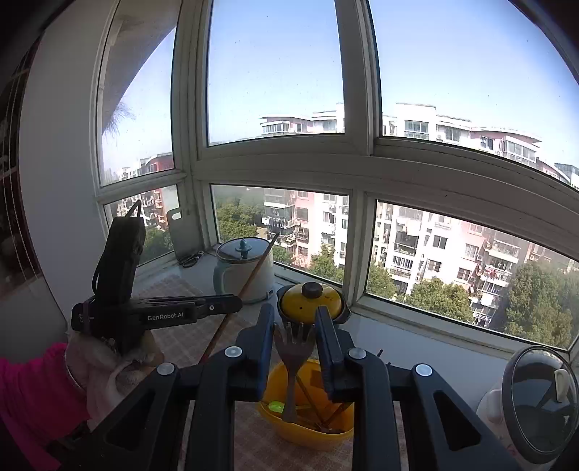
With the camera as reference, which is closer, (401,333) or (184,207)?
(401,333)

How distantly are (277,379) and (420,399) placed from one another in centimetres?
29.3

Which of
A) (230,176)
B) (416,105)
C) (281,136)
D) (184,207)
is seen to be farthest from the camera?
(184,207)

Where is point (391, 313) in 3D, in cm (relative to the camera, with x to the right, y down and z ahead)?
(28.1, 17.3, 56.5)

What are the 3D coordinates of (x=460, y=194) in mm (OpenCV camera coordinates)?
(332, -115, 336)

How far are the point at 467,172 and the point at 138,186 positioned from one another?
101.9 centimetres

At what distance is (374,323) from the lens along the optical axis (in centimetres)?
56.3

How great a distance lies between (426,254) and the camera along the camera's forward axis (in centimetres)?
48.8

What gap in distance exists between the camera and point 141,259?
0.815m

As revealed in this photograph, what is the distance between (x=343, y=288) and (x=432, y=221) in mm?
312

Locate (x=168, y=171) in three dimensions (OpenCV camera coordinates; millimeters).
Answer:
(-525, -343, 799)

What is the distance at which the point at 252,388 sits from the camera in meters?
0.064

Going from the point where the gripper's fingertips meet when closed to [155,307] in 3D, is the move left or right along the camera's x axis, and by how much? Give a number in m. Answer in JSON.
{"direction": "left", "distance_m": 0.111}

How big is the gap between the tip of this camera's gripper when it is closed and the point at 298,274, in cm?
63.3

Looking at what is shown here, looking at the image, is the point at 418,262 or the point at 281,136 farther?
the point at 281,136

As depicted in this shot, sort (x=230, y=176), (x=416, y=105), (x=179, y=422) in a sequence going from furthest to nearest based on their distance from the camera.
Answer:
(x=230, y=176) > (x=416, y=105) > (x=179, y=422)

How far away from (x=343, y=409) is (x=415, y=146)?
52.3cm

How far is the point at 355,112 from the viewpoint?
41.3cm

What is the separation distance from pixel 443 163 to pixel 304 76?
409mm

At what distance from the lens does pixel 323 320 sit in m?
0.106

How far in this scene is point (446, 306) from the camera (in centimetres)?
49.2

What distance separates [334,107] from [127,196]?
789 millimetres

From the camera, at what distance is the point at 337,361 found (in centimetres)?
7.3

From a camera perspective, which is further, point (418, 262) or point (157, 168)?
point (157, 168)

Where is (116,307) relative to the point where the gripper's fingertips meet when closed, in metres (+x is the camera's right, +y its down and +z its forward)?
(-0.148, 0.010, 0.011)

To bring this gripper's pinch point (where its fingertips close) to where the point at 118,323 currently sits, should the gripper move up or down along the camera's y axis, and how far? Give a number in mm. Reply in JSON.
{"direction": "down", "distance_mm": 22}

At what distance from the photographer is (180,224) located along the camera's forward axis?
0.881 metres
